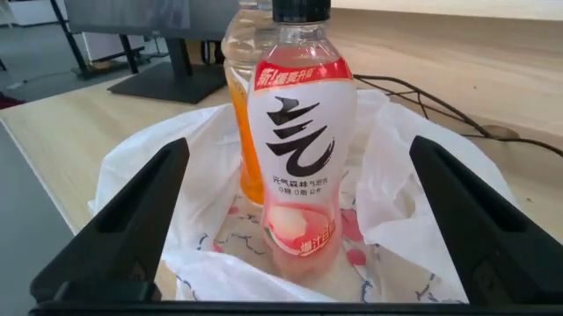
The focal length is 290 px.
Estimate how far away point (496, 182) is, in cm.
21.4
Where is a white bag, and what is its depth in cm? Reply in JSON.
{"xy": [393, 268], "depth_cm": 21.9}
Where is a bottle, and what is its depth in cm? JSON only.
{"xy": [303, 96], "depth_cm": 13.3}
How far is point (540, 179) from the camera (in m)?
0.308
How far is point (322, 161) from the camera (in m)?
0.156
